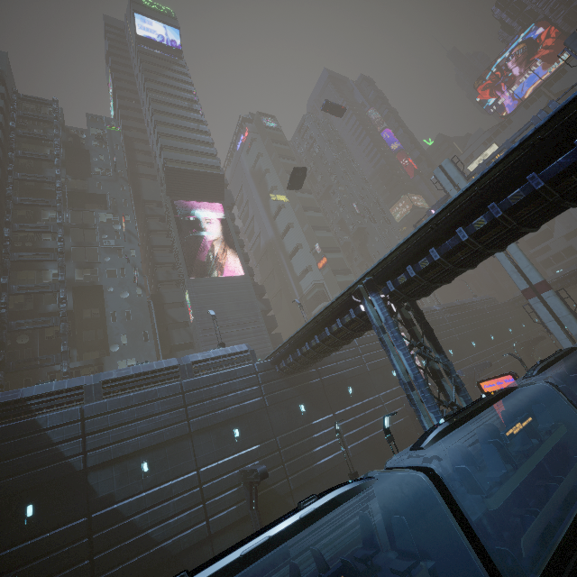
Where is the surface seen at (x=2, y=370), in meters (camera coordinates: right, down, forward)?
(-25.39, 7.24, 25.59)

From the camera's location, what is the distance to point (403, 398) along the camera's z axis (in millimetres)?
29547

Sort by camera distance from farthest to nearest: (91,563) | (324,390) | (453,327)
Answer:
(453,327)
(324,390)
(91,563)

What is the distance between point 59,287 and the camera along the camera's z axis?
30859 millimetres

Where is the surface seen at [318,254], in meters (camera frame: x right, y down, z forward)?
(6.65, -7.45, 63.53)

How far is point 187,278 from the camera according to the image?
3856 centimetres

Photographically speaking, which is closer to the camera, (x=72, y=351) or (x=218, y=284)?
(x=72, y=351)

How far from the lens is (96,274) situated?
3522 centimetres

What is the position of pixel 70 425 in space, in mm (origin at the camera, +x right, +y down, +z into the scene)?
(-13195, 8278, 17484)

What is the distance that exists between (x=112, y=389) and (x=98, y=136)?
44.2 m

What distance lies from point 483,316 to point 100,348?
54953 millimetres

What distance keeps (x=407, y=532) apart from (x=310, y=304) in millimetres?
57470

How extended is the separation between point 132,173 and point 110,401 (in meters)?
41.5

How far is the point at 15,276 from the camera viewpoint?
31.3 m

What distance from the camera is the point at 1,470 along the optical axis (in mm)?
15320

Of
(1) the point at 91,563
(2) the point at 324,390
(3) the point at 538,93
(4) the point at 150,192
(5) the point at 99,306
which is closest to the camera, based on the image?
(1) the point at 91,563

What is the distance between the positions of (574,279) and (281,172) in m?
61.0

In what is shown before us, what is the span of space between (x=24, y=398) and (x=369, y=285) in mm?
21584

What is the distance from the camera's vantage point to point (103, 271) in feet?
117

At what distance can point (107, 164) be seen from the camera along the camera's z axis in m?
44.1

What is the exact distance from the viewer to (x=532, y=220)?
10.4m

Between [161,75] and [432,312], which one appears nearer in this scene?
[432,312]

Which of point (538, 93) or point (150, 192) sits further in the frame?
point (538, 93)
